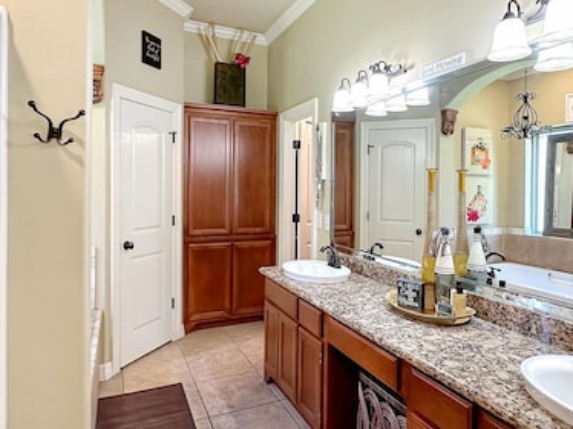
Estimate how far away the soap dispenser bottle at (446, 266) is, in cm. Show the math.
Opposite edges: (445, 227), (444, 314)
True span ≈ 39.5 cm
Span in pixels = √((445 - 444)² + (314 - 227)²) = 87 px
Focal length ≈ 410 px
Depth = focal length · true span / span in pixels = 410 · 39.5 / 87 = 186.1 cm
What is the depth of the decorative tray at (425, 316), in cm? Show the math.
Opposite edges: (385, 298), (474, 317)
True span ≈ 37.5 cm
Span in pixels = √((474 - 385)² + (317 - 298)²) = 91 px
Depth = focal length · true span / span in pixels = 410 · 37.5 / 91 = 169.0 cm
